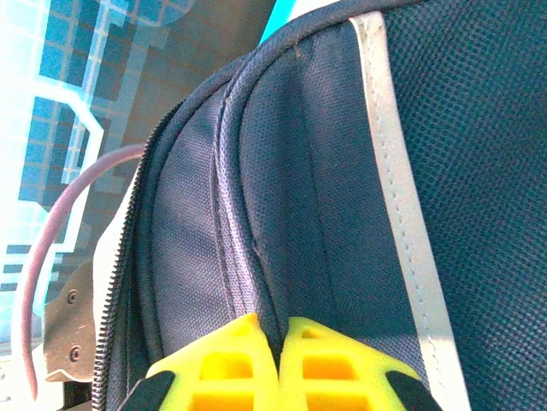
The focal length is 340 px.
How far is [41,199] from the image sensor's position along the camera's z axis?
54.8 centimetres

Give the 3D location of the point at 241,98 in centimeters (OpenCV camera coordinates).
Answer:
(-0.9, -3.1, 9.3)

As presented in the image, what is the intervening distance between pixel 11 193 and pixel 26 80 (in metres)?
0.180

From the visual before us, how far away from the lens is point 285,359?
0.068 metres

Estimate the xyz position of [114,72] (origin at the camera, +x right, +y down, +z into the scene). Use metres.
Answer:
(-0.243, -0.207, 0.504)

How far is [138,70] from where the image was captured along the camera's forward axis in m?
0.519

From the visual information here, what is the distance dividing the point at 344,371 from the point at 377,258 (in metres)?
0.037

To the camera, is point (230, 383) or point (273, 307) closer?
point (230, 383)

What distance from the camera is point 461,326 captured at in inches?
3.69

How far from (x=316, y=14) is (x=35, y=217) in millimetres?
625

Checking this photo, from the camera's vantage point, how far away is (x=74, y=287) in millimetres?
169

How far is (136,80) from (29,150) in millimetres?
192

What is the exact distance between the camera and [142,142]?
1.918ft

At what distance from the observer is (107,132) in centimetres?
54.6

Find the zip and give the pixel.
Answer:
[115,291]

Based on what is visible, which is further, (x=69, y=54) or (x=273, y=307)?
(x=69, y=54)

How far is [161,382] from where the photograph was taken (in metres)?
0.059

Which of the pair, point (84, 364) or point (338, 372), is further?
point (84, 364)
